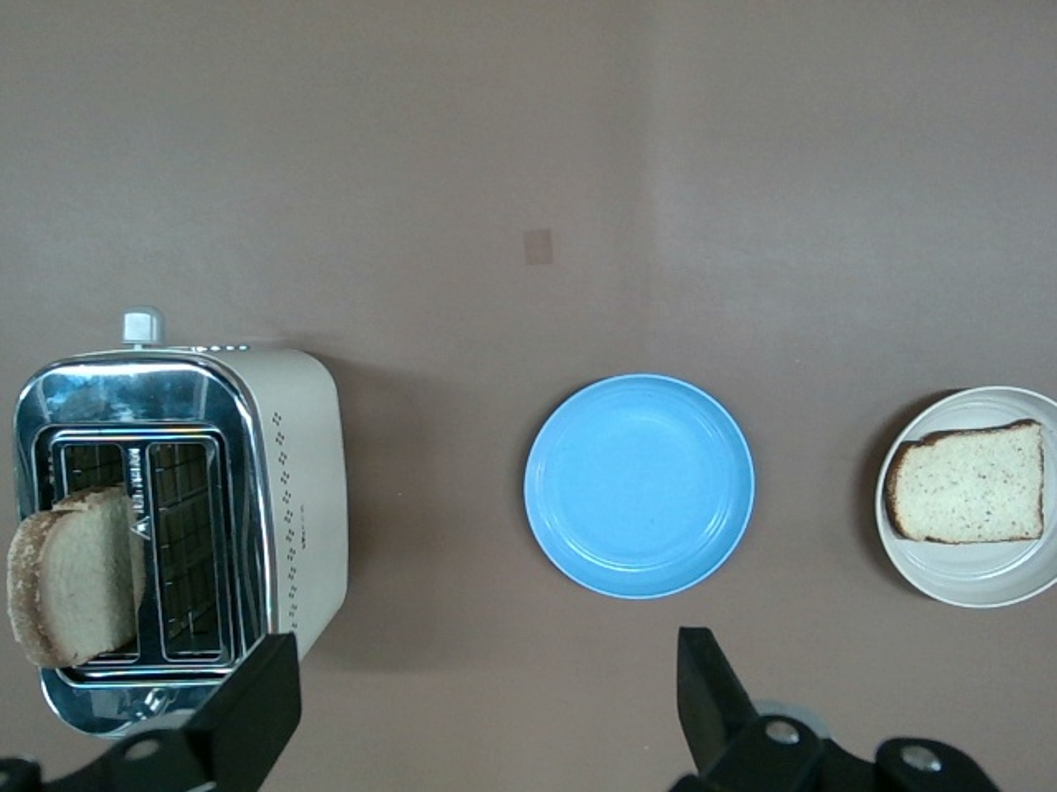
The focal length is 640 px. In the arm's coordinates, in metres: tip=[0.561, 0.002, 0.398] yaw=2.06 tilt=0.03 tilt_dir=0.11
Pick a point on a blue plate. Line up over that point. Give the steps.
Blue plate: at (639, 479)
Where the gripper would land: (527, 421)
Offset right in the picture ≈ 0.098 m
Offset up in the picture ≈ -0.053 m
Picture right, in the arm's axes = (cos(yaw), sin(yaw)) = (cos(2.06), sin(2.06)) = (-0.470, 0.883)
Picture up, in the arm's axes = (-sin(yaw), cos(yaw)) = (-0.883, -0.470)
Move = offset right × picture right + offset up × picture up = 0.098 × (-0.470, 0.883) + (-0.053) × (-0.883, -0.470) = (0.001, 0.111) m
Goal = tip + move = (0.561, 0.002) + (0.001, 0.111) = (0.562, 0.113) m
Distance to move = √(0.001² + 0.111²) = 0.111 m
Lined up before moving (within 0.02 m)? 0.111 ≥ 0.02, so no
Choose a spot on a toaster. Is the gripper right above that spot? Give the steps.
Toaster: at (218, 438)
Where the gripper would land: (527, 421)
Offset right in the picture ≈ -0.183 m
Offset up in the picture ≈ 0.020 m (measured parallel to the ground, though from here the point appears below the landing spot)
Picture right, in the arm's axes = (cos(yaw), sin(yaw)) = (cos(2.06), sin(2.06)) = (-0.470, 0.883)
Picture up, in the arm's axes = (-sin(yaw), cos(yaw)) = (-0.883, -0.470)
Move = offset right × picture right + offset up × picture up = -0.183 × (-0.470, 0.883) + 0.020 × (-0.883, -0.470) = (0.068, -0.171) m
Goal = tip + move = (0.561, 0.002) + (0.068, -0.171) = (0.629, -0.169) m
Distance to move = √(0.068² + (-0.171)²) = 0.184 m
Lined up (within 0.02 m)? 0.184 ≥ 0.02, so no
